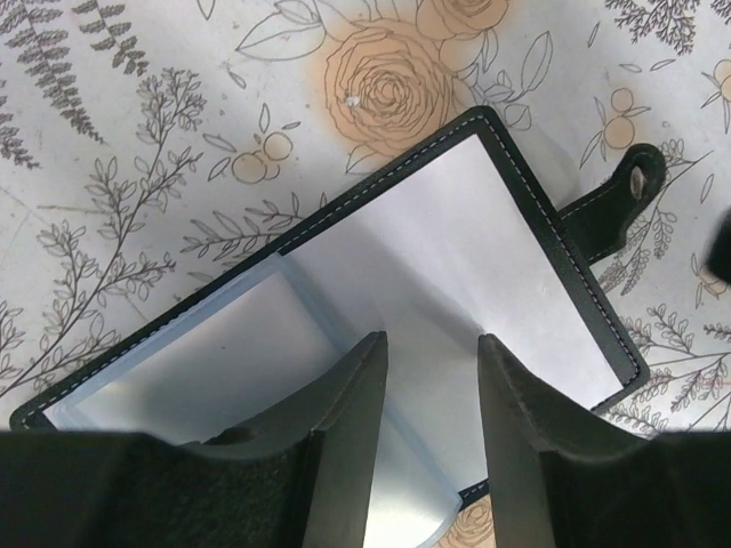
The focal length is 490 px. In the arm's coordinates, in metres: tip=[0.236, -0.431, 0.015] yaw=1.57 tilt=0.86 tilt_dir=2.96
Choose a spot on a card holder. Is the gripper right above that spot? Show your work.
Card holder: at (442, 257)
Where the gripper would land: (429, 338)
Offset right in the image: about 0.004 m
Offset up in the image: about 0.025 m
Image right, in the arm's axes = (cos(yaw), sin(yaw)) = (cos(1.57), sin(1.57)) = (0.001, 1.000)
Image up, in the arm's axes = (-sin(yaw), cos(yaw)) = (-1.000, 0.001)
Move = offset right * image right + offset up * image up = 0.004 * (0.001, 1.000) + 0.025 * (-1.000, 0.001) = (-0.025, 0.004) m
New position = tip + move = (0.236, -0.431) + (-0.025, 0.004) = (0.211, -0.427) m
Distance to move = sqrt((-0.025)^2 + 0.004^2) = 0.025 m
Lined up (within 0.02 m)? 0.025 >= 0.02, so no
